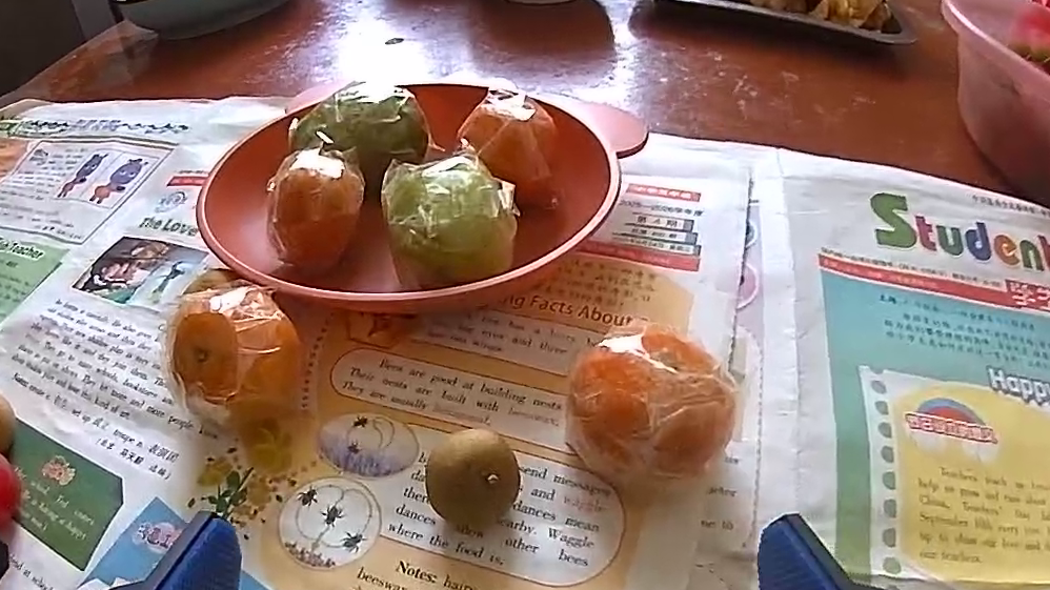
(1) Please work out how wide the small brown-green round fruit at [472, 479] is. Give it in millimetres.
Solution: 23
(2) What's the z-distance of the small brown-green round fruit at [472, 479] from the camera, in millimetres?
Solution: 147
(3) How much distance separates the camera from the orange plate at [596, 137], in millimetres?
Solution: 228
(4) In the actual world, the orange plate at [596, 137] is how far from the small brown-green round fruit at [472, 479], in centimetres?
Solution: 14.1
